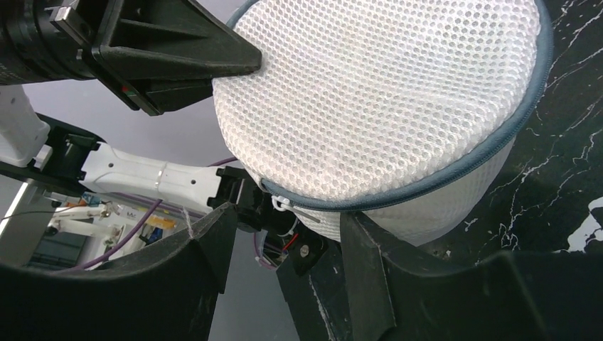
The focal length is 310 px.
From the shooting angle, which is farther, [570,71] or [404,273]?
[570,71]

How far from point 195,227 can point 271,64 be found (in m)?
0.100

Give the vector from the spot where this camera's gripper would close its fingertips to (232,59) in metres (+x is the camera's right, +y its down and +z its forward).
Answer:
(-0.029, -0.079, 0.016)

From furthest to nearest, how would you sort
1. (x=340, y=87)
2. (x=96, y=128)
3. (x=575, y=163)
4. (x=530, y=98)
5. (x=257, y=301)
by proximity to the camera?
(x=96, y=128) → (x=257, y=301) → (x=575, y=163) → (x=340, y=87) → (x=530, y=98)

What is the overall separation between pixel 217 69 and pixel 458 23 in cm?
12.2

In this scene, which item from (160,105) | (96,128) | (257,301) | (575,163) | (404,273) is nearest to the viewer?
(404,273)

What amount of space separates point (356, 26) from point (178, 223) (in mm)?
956

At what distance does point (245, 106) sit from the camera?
158mm

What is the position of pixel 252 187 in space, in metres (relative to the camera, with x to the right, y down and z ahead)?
(-0.071, 0.019, 0.445)

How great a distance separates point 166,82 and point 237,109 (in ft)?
0.191

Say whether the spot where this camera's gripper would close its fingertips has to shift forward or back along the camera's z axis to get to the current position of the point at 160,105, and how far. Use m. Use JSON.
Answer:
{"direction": "forward", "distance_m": 0.051}

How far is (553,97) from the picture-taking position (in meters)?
0.279

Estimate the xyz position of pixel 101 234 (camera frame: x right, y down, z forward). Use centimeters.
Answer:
(-80.5, 24.3, 122.5)

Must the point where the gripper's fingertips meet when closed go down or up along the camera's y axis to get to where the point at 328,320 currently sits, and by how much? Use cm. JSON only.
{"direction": "down", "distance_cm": 16.8}

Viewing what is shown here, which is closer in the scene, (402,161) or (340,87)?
(402,161)

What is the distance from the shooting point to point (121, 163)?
0.442m

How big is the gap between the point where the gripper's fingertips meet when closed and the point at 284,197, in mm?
11

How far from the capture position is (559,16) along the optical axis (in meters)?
0.304

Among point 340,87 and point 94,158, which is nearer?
point 340,87

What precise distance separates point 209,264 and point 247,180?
0.348m

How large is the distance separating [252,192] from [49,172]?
27.8cm

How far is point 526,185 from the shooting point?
0.882 feet

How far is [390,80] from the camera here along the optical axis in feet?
0.470

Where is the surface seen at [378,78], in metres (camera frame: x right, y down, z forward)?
(0.036, -0.045, 0.146)

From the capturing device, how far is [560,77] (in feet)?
0.923

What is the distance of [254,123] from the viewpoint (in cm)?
15.3

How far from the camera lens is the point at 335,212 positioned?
5.28 inches
